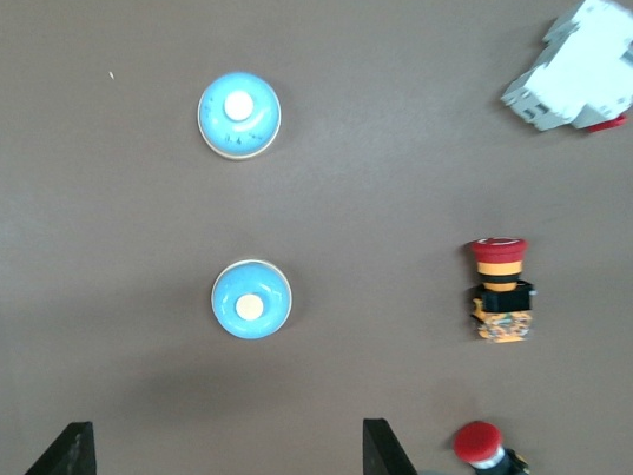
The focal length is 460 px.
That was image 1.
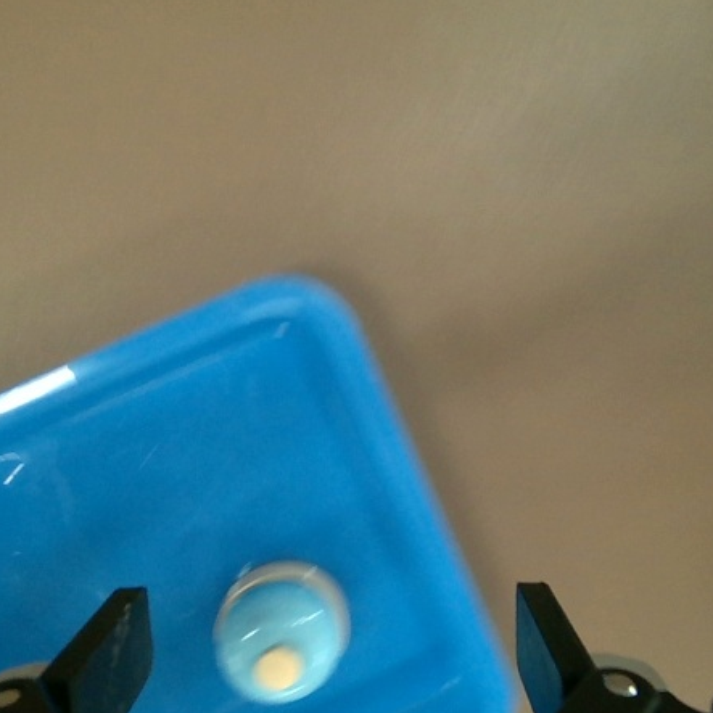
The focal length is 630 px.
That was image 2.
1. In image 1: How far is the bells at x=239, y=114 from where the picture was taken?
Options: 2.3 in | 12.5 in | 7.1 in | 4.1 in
12.5 in
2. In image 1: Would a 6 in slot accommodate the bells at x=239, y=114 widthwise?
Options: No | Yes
Yes
